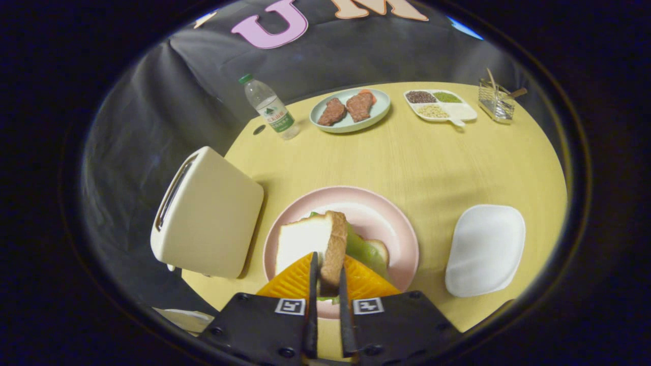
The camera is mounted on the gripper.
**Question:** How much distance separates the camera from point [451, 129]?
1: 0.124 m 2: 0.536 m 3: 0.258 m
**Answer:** 3: 0.258 m

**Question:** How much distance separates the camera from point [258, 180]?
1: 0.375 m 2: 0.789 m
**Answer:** 1: 0.375 m

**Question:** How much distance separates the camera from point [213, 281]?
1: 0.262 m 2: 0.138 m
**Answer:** 1: 0.262 m

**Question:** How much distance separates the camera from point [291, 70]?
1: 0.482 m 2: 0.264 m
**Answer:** 1: 0.482 m

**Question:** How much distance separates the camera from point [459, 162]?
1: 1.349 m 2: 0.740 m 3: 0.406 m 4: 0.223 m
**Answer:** 4: 0.223 m

